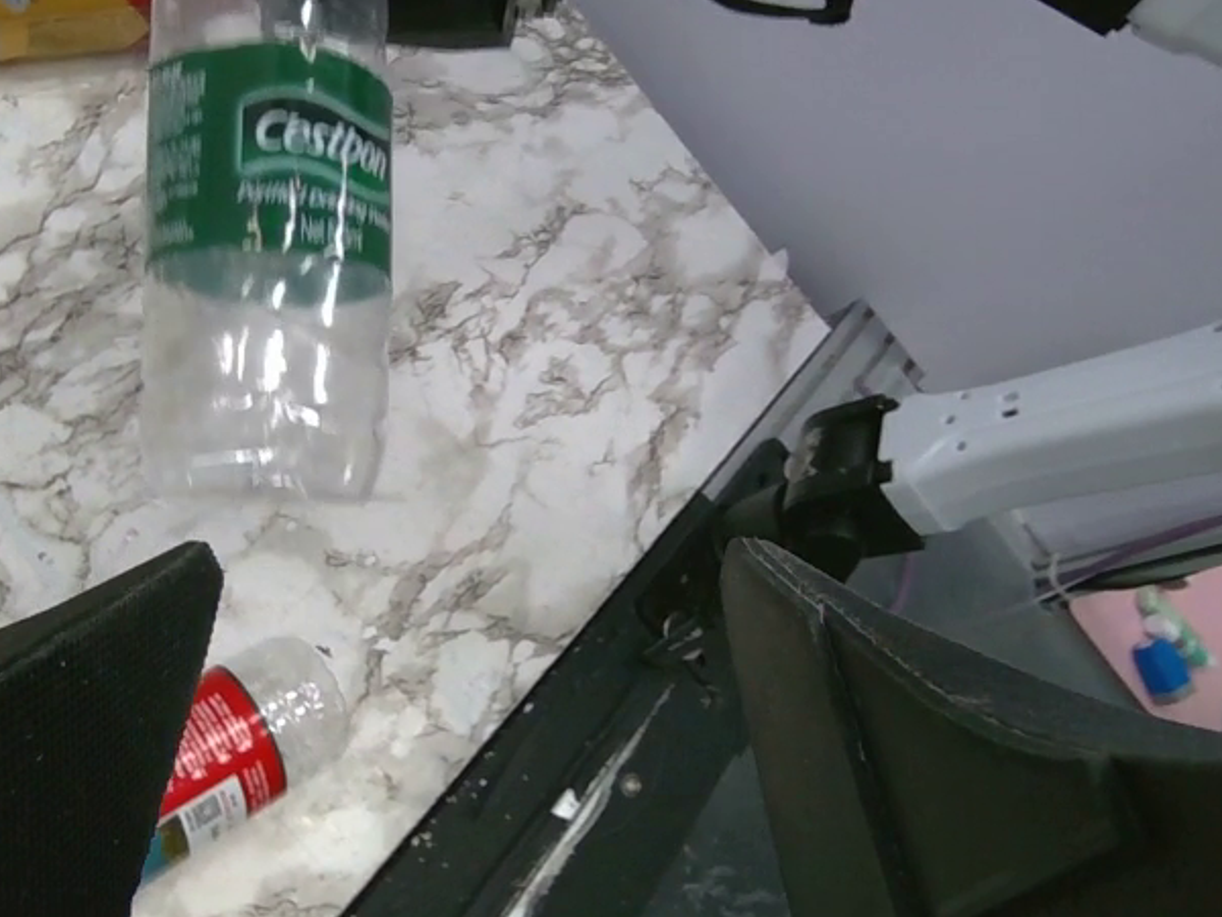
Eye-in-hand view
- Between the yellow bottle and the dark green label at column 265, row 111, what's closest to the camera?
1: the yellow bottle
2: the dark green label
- 2: the dark green label
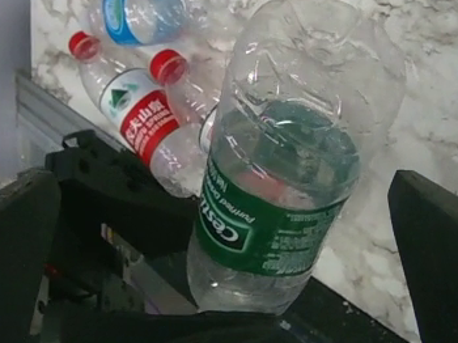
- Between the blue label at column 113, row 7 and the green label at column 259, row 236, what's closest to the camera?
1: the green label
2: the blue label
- 1: the green label
